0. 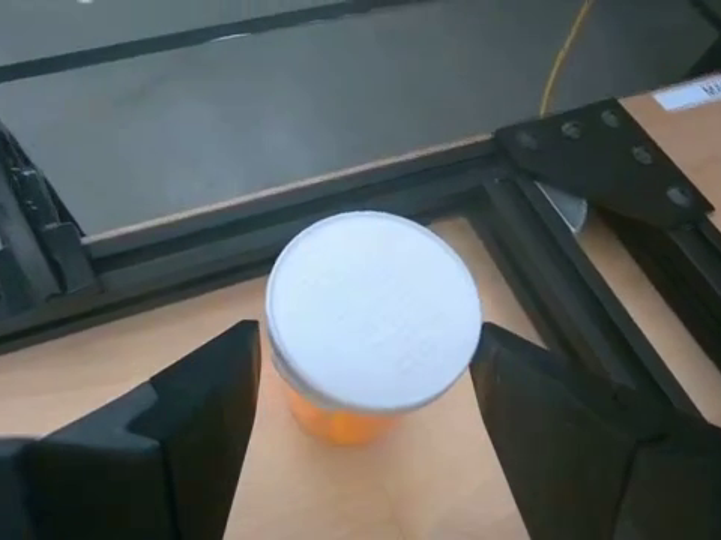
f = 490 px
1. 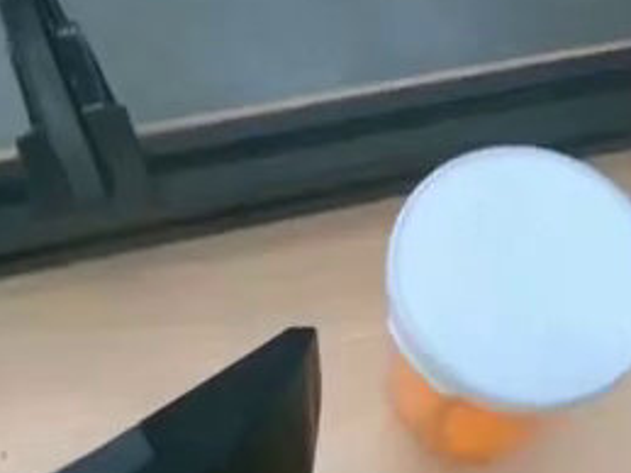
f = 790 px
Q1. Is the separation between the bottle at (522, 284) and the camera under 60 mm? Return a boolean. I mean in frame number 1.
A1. False

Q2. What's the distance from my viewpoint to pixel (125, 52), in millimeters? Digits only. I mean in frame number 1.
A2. 1308

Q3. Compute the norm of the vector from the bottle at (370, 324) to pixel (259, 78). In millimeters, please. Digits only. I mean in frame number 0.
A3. 1486

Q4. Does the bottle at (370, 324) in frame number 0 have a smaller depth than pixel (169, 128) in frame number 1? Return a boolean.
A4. True

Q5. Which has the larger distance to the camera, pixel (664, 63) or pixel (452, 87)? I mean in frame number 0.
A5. pixel (664, 63)

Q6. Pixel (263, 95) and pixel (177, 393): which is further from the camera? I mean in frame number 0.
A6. pixel (263, 95)

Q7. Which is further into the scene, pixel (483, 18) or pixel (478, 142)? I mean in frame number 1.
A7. pixel (483, 18)

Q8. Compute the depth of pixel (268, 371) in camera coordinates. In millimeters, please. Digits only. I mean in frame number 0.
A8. 160

